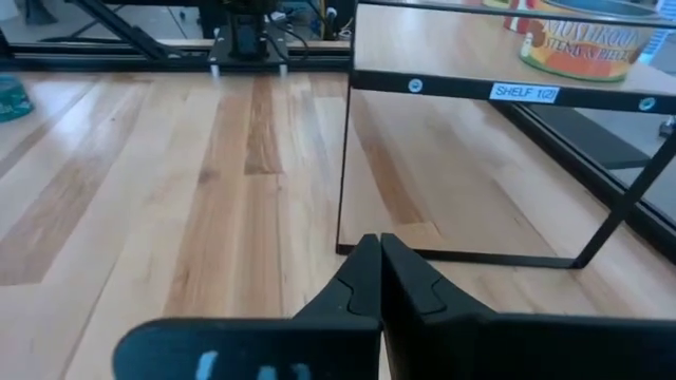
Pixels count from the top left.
Query: Give the depth of the spot at x=26, y=193 relative to the camera. A rough figure will do.
Result: about 31 centimeters
Query: Give the depth of the spot at x=6, y=128 relative to the camera. A rough figure will do.
Result: about 39 centimeters
Query: Give the depth of the spot at x=44, y=251 relative to the camera. A rough figure will do.
Result: about 26 centimeters
Query: Give the depth of the spot at x=574, y=40 relative to the camera. A rough figure will do.
Result: about 19 centimeters
Query: Give the depth of the spot at x=171, y=31 relative to the camera. A rough figure will do.
Result: about 84 centimeters
Query: Give the depth of the spot at x=22, y=20 relative to the camera. A rough figure will do.
Result: about 289 centimeters
